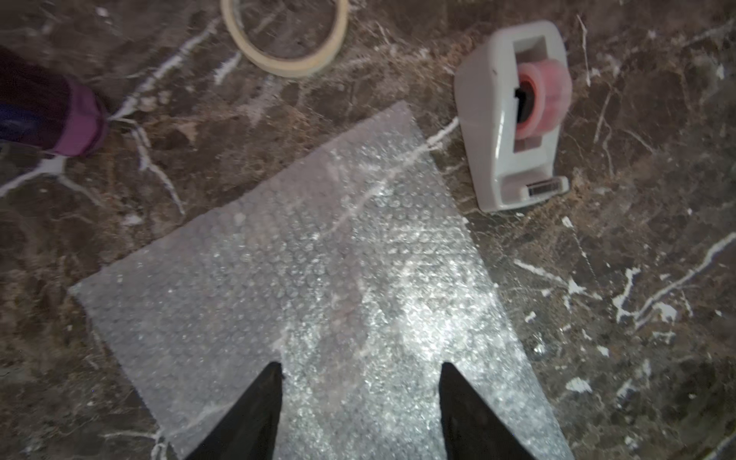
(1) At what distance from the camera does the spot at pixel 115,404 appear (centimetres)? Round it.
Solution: 21 centimetres
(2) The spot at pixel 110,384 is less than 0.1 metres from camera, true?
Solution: No
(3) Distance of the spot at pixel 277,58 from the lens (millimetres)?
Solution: 195 millimetres
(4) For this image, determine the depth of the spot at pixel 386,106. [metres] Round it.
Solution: 0.21 metres
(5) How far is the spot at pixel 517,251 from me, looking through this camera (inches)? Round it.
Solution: 9 inches
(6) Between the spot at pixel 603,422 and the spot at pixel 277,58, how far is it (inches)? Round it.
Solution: 17 inches
